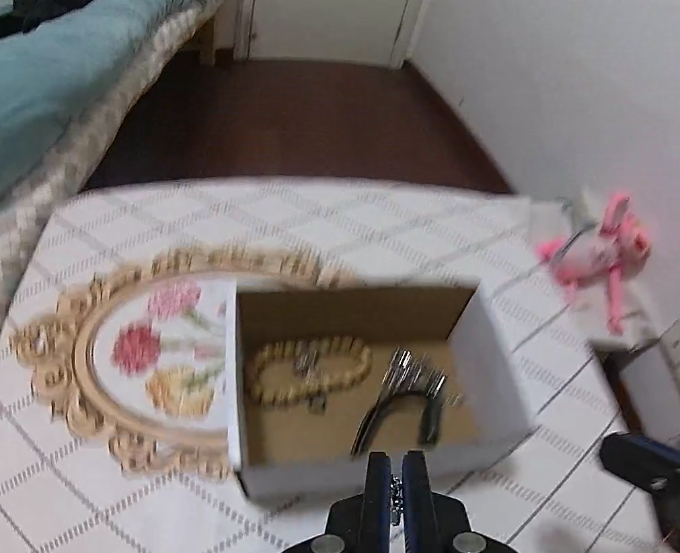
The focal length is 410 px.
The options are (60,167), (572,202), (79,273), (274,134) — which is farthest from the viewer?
(274,134)

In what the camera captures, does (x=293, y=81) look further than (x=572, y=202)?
Yes

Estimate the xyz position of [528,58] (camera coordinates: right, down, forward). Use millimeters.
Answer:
(582, -761, 1138)

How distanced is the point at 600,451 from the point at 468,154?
61.94 inches

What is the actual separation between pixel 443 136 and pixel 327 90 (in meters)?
0.596

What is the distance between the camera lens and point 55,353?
284mm

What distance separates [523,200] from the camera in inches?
37.43

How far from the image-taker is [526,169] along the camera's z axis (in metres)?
1.212

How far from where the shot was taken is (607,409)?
0.313 metres

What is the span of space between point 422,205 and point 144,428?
1.226 feet

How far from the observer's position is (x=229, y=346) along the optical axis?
0.230 meters

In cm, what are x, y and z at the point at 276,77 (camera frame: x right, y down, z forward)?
(-33.4, -100.3, 188.0)

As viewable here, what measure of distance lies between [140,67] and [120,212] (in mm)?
582

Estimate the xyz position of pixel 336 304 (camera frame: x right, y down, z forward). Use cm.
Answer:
(-0.2, 1.9, 28.9)

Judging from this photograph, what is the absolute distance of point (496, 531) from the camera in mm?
232

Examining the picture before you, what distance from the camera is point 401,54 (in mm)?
2149

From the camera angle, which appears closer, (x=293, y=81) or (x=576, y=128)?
(x=576, y=128)

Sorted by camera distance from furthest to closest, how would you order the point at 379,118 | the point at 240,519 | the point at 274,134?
the point at 379,118, the point at 274,134, the point at 240,519

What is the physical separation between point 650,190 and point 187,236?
911 mm

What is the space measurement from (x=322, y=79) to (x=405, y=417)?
1987 mm

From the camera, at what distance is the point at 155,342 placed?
0.306 m

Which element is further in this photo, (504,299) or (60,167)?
(60,167)

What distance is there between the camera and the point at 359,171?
1350mm
